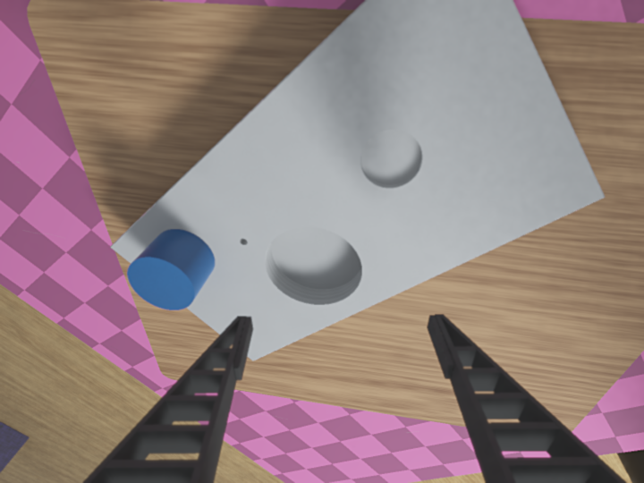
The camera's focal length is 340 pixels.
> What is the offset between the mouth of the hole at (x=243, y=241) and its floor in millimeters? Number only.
3
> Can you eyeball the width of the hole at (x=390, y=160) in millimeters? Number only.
26
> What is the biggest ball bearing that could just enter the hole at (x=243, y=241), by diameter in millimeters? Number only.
4
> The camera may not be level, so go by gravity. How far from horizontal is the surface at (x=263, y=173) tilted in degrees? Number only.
0
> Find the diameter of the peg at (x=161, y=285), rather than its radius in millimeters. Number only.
35
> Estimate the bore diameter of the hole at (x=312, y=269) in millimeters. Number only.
53
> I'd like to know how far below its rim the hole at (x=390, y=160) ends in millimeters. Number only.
4
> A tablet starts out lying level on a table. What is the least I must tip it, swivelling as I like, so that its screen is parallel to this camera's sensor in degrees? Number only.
35
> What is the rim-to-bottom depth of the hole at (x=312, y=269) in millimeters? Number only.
14
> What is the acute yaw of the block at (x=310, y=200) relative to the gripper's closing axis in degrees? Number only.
39
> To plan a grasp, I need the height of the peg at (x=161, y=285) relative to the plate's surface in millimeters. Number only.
26
